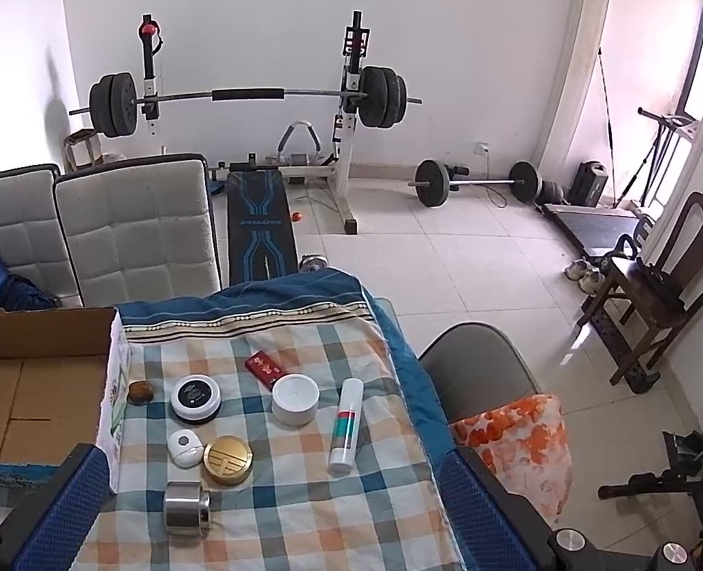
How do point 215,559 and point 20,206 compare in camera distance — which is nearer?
point 215,559

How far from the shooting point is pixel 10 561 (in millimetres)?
49

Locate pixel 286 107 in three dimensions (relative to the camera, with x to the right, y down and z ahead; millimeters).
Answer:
(-324, -991, 2201)

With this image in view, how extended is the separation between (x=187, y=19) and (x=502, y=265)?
81.57 inches

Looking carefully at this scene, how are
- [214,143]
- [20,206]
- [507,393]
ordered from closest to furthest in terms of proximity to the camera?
[507,393], [20,206], [214,143]

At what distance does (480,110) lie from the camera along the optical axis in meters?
2.509

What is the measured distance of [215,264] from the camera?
1098 millimetres

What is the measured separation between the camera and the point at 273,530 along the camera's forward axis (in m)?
0.458

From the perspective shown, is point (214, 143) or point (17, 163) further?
point (214, 143)

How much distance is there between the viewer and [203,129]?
2160mm

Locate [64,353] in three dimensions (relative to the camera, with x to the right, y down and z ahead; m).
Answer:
(-0.462, 0.103, 0.573)

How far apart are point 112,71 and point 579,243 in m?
2.888

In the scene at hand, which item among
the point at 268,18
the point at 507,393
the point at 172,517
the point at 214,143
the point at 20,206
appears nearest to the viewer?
the point at 172,517

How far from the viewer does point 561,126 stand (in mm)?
2566

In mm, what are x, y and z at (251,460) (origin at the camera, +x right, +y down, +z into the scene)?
(-129, 233, 524)

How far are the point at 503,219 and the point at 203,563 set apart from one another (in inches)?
101.78

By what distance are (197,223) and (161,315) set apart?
39.7 centimetres

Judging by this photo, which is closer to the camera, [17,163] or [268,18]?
[17,163]

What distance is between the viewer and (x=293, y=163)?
2371mm

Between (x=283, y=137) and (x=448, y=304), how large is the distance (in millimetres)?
1289

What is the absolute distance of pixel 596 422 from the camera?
5.157 feet

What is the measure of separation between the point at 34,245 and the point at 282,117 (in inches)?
63.01

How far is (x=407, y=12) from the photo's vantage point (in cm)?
198.9
